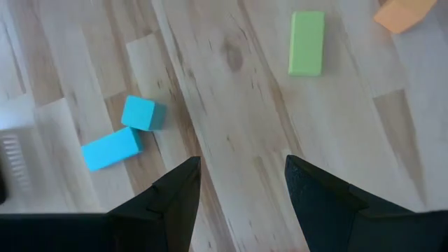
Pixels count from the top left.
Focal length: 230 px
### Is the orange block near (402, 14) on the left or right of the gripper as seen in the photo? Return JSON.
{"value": "right"}

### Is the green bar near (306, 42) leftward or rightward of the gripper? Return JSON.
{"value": "right"}

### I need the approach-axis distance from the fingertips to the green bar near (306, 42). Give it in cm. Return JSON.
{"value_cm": 13.9}

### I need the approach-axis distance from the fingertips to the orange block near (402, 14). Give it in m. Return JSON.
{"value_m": 0.128}

